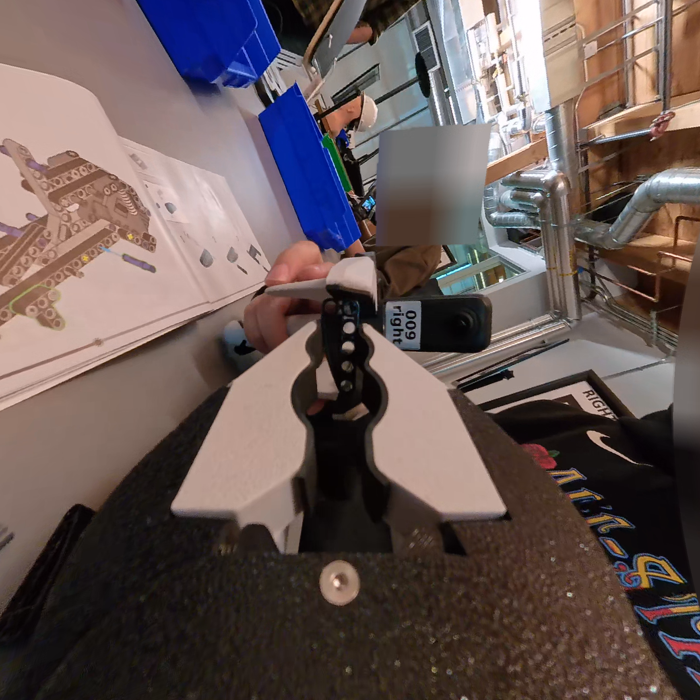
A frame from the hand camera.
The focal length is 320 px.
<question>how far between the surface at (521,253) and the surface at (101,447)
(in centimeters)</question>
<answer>542.0 cm.</answer>
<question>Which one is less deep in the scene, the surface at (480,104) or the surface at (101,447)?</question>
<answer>The surface at (101,447).</answer>
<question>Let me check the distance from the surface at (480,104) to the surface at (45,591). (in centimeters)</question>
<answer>619.5 cm.</answer>
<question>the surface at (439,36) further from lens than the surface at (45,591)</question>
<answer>Yes.</answer>
